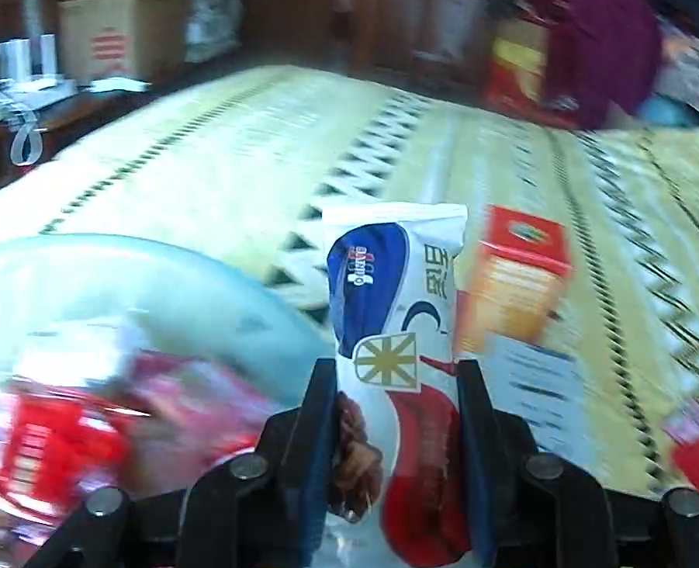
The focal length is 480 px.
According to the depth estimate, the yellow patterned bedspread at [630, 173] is 102.9 centimetres from the camera.
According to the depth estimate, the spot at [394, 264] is 12.8 centimetres from the camera.
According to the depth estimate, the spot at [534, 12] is 142.1 centimetres from the camera.
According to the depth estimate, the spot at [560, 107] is 150.7 centimetres from the camera.
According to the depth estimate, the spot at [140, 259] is 33.5 centimetres from the camera.
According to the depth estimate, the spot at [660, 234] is 78.0 centimetres from the camera.
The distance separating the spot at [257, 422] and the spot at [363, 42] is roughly 209.0 centimetres.
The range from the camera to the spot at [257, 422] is 27.0 centimetres.
